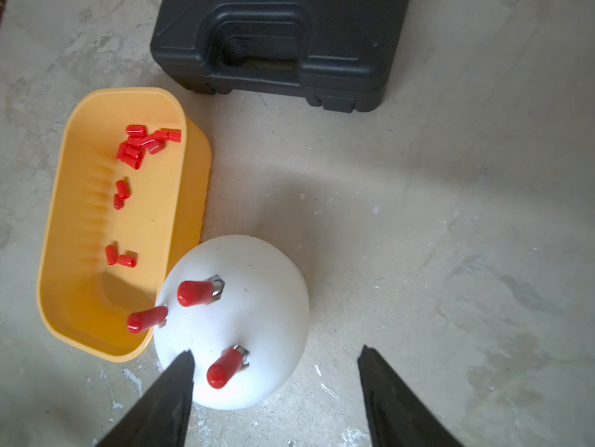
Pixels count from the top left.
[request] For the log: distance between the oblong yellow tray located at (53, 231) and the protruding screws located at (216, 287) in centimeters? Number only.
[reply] 24.4
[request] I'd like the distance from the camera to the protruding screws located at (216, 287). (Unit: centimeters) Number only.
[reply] 14.8
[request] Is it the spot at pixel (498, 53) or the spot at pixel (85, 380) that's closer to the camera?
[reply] spot at pixel (498, 53)
